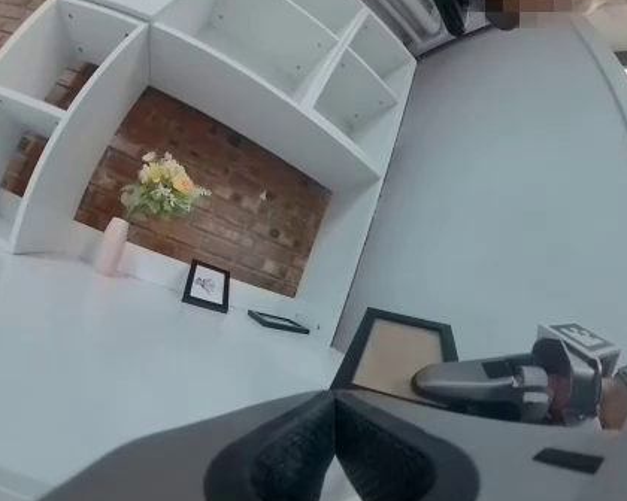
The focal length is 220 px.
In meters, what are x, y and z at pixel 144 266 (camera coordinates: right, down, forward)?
(-0.435, 0.031, 0.509)

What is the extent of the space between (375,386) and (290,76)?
934 millimetres

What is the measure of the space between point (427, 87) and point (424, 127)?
0.388 meters

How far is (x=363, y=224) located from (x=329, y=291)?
0.213 metres

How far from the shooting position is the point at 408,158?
1039 millimetres

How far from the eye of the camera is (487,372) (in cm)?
12.4

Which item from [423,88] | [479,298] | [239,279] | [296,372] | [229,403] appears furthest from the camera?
[423,88]

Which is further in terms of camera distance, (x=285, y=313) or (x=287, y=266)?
(x=287, y=266)

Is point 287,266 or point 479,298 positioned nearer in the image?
point 479,298

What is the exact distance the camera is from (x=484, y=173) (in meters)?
0.682

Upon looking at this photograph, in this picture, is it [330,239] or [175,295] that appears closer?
[175,295]

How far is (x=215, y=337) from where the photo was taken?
334mm

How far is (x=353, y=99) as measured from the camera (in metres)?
0.744

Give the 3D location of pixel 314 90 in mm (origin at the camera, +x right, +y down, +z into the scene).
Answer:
(-3, -401, 510)

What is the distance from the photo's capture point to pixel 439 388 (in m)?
0.132

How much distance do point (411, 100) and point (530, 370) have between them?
1564 millimetres

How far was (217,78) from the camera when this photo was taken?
1.463ft

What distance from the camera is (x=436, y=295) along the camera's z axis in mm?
676

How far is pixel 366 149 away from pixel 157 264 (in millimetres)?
719

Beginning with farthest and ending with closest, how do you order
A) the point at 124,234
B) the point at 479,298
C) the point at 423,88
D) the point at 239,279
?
1. the point at 423,88
2. the point at 239,279
3. the point at 479,298
4. the point at 124,234

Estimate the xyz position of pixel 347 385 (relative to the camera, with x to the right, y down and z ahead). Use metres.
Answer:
(0.026, 0.109, 0.160)

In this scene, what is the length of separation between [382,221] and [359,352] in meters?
0.901

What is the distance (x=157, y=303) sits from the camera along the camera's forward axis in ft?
1.250
